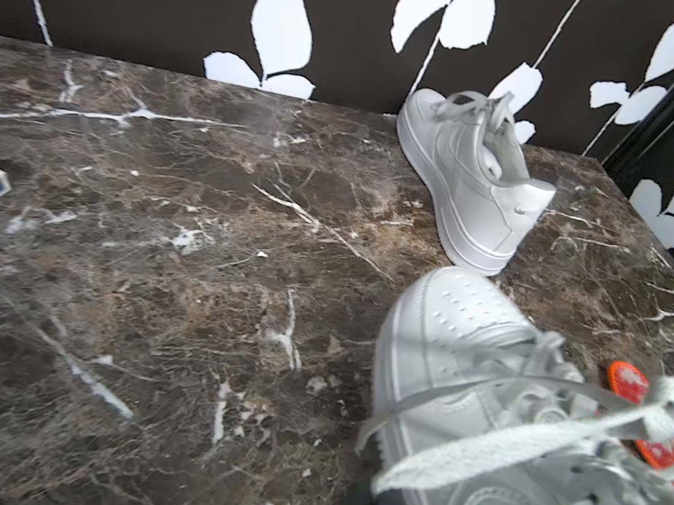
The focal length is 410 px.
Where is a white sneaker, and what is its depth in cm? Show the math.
Location: (457, 138)
Edge pixels: (450, 98), (513, 254)
Size in the image = sqrt((513 - 450)^2 + (254 - 98)^2) = 168 px
Actual size: about 18.7 cm
Distance = focal length * actual size / size in the image = 410 * 18.7 / 168 = 45.6 cm
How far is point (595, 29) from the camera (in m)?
0.58
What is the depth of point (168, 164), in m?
0.39
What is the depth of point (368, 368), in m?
0.33
